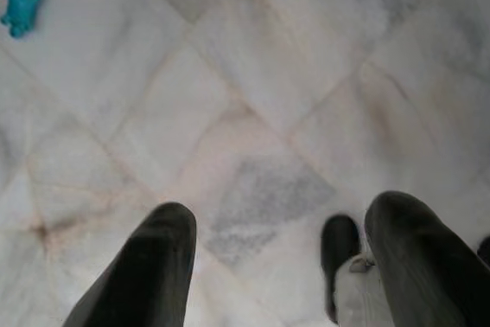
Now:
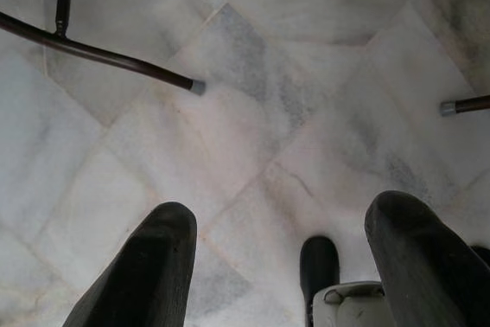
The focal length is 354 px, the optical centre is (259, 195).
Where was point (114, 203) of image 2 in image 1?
[195, 103]
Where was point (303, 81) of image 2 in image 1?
out of view
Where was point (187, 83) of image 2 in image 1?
out of view
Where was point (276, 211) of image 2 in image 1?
[368, 114]
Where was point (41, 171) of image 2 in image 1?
[120, 68]
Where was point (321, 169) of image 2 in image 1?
[418, 71]
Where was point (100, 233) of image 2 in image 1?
[179, 133]
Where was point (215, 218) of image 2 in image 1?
[301, 120]
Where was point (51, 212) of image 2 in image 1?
[128, 111]
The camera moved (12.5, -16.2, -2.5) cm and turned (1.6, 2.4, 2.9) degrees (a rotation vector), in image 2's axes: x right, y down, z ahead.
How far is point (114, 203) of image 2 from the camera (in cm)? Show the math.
Same point in image 1: (195, 103)
Lens distortion: small
Corrected for the turn = (195, 103) rotated by (-1.6, -2.4, -2.9) degrees = (176, 116)
Shift in y = 116 − 203 = -87 px
Pixels from centre = 116 − 195 = -79 px
Depth = (focal length × move down − pixels from centre × move ahead) / shift = (354 × (-16.2) − (-79) × (-2.5)) / (-87) = (-5734.8 − 197.5) / (-87) = -5932.3 / (-87) = 68.2 cm
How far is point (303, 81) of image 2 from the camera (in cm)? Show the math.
Same point in image 1: out of view, so can't triangulate
Estimated depth ≈ 64.8 cm
